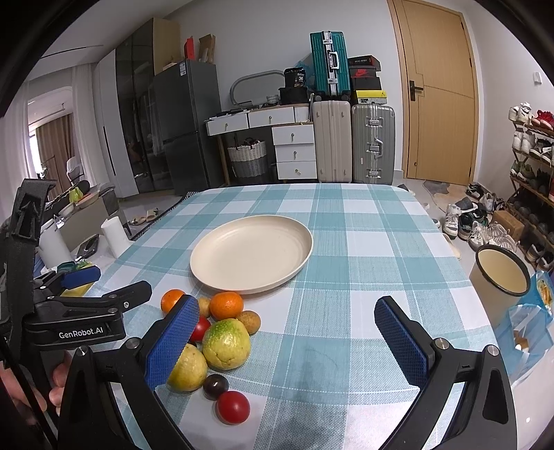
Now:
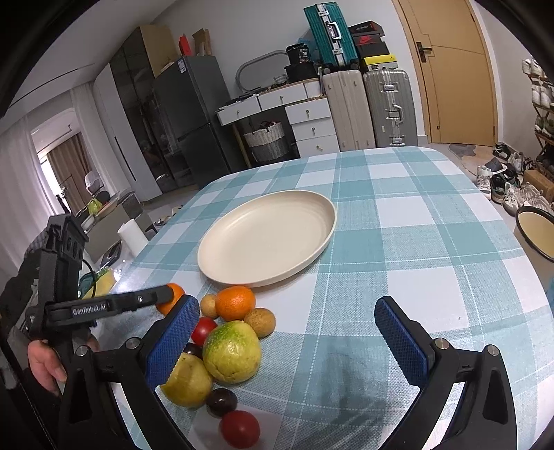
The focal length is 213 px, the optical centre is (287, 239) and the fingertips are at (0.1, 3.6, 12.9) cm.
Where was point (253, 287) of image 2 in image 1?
[241, 294]
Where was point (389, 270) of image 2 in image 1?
[352, 290]
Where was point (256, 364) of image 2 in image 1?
[247, 354]
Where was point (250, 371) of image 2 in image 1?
[243, 359]
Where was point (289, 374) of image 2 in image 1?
[271, 364]
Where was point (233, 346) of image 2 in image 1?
[232, 337]
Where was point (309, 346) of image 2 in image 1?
[287, 343]
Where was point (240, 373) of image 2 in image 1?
[235, 360]
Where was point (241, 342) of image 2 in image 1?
[237, 334]
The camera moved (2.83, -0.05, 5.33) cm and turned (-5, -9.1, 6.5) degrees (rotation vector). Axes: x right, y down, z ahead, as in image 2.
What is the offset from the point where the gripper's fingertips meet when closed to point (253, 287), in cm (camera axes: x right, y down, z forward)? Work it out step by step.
Same point in image 1: (241, 294)
Lens distortion: small
With the camera's turn undone = (241, 294) rotated by (5, 9.1, -6.5) degrees = (281, 276)
Disparity in x = 281 − 253 = 28 px
Pixels from centre = 281 − 287 = -6 px
Depth = (focal length × move right − pixels from centre × move ahead) ÷ disparity = (213 × 2.83 − (-6) × 5.33) ÷ 28 = (602.79 − (-31.98)) ÷ 28 = 634.77 ÷ 28 = 22.7 cm
Right of the camera = (x − centre x) × depth ÷ focal length = (253 − 287) × 22.7 ÷ 213 = -3.6 cm
Down from the camera = (y − centre y) × depth ÷ focal length = (287 − 239) × 22.7 ÷ 213 = 5.1 cm
From the fingertips = (right, down, depth) − fingertips = (-3.6, 5.1, 22.7) − (0.1, 3.6, 12.9) = (-3.7, 1.5, 9.8) cm
Between the fingers? no
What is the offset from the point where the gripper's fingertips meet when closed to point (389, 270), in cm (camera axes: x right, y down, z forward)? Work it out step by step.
Same point in image 1: (352, 290)
Lens distortion: small
With the camera's turn undone = (352, 290) rotated by (5, 9.1, -6.5) degrees = (394, 263)
Disparity in y = 263 − 270 = -7 px, too small to triangulate
Depth ≈ 20.9 cm
Right of the camera ≈ 11.1 cm
Down from the camera ≈ 3.3 cm
From the fingertips = (right, down, depth) − fingertips = (11.1, 3.3, 20.9) − (0.1, 3.6, 12.9) = (11.0, -0.3, 8.0) cm
Between the fingers? no
